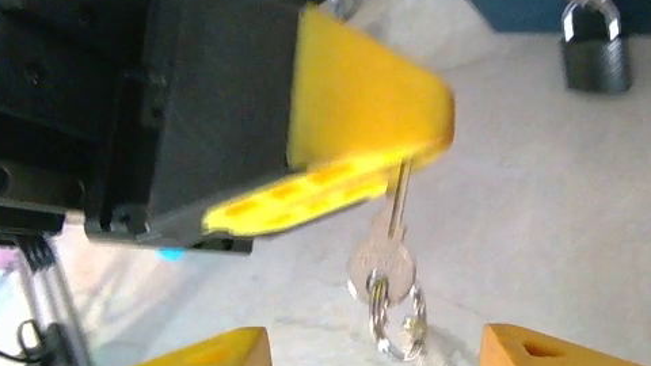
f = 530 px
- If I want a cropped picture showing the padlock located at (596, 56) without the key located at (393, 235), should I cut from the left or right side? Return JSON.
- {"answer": "left"}
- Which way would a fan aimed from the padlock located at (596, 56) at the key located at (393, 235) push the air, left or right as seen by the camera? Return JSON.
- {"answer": "left"}
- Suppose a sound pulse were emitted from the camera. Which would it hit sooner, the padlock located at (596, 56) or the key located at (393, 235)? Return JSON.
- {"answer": "the key"}
